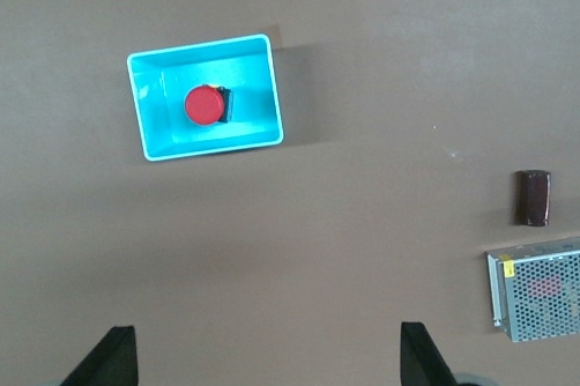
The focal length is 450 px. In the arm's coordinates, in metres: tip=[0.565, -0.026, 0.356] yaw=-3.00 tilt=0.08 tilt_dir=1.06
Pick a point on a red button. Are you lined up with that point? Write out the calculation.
Red button: pixel (205, 102)
Where the gripper would land: (305, 171)
Error right in the picture ≈ -0.094 m
Error up in the picture ≈ 0.083 m
Picture right, in the arm's axes = (cos(yaw), sin(yaw)) = (cos(-3.00), sin(-3.00)) = (-0.990, -0.141)
Picture up, in the arm's axes = (-sin(yaw), cos(yaw)) = (0.141, -0.990)
Move = error right · picture right + error up · picture up = -0.094 · (-0.990, -0.141) + 0.083 · (0.141, -0.990) = (0.105, -0.069) m
Goal = tip + move = (0.565, -0.026) + (0.105, -0.069) = (0.670, -0.095) m
Length of the move = √(0.105² + (-0.069)²) = 0.126 m
Lined up (within 0.02 m)? 0.126 ≥ 0.02, so no
